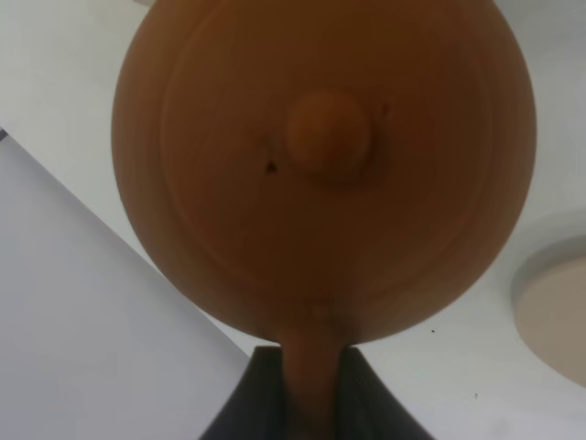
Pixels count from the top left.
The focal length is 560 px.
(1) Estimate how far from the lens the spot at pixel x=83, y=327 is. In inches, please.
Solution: approximately 14.3 in
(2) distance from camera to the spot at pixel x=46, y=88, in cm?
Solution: approximately 28.3 cm
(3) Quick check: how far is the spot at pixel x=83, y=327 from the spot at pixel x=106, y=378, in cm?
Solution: approximately 3.8 cm
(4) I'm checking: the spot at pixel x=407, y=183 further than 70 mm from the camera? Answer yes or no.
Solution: yes
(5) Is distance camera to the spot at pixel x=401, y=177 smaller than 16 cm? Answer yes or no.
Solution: yes
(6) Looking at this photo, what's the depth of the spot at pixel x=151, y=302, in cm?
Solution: approximately 37.5 cm
